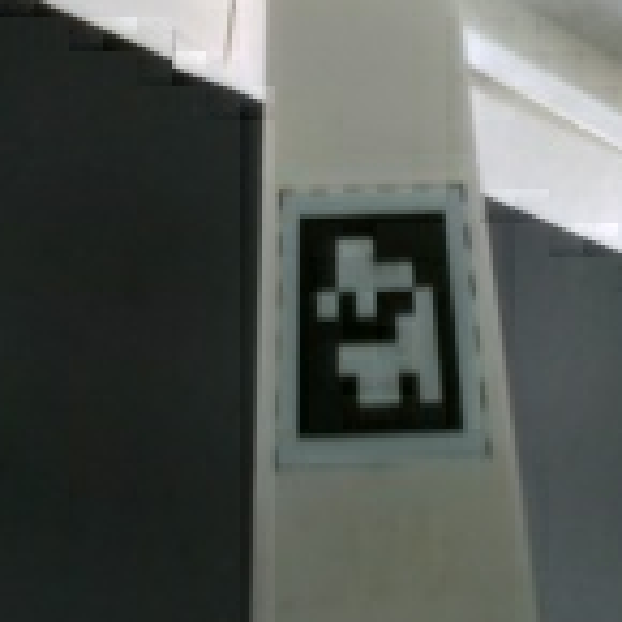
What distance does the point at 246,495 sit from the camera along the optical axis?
12.82 inches

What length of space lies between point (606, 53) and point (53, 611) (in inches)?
11.69

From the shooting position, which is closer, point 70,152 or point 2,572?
point 70,152

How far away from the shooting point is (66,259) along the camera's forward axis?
27.4cm

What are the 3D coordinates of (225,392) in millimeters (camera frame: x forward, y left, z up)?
(301, 38, -20)

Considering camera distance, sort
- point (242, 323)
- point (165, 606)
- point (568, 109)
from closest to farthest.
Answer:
point (568, 109), point (242, 323), point (165, 606)

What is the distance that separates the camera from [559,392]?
305mm

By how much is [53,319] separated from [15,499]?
0.069 metres

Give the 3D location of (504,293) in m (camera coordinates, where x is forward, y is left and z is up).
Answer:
(0.284, -0.082, 0.004)

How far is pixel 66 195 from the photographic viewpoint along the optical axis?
0.263m

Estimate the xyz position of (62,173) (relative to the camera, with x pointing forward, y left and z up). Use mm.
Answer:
(259, 92, 28)

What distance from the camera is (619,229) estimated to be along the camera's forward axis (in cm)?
23.8

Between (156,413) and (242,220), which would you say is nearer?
(242,220)

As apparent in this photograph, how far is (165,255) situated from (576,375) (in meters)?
0.183

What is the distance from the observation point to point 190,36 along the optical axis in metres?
0.209

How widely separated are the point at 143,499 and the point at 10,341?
0.235 ft

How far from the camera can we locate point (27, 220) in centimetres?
26.7

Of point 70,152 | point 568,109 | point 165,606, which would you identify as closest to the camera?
point 568,109

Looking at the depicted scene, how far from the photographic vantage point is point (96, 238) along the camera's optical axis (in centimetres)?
27.0

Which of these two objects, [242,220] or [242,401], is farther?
[242,401]

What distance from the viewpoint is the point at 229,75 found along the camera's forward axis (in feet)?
0.701

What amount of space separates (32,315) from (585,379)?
9.44 inches

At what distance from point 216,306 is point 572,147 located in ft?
0.468
